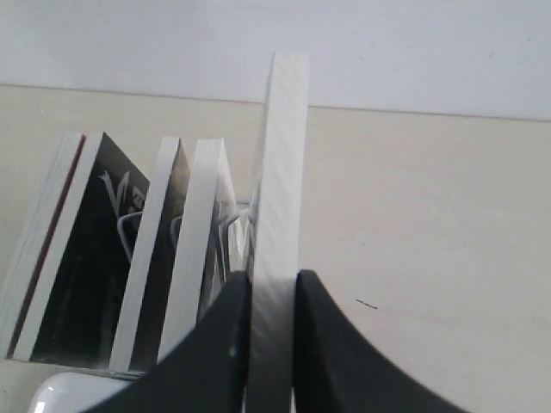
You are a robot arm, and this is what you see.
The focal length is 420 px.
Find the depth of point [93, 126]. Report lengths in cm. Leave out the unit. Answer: 55.1
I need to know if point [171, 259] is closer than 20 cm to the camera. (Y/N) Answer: N.
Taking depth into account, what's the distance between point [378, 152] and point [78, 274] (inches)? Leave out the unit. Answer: 13.8
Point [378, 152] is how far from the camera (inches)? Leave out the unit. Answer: 19.6
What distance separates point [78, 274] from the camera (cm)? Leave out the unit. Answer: 26.8
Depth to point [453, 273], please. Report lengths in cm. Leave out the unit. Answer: 43.6
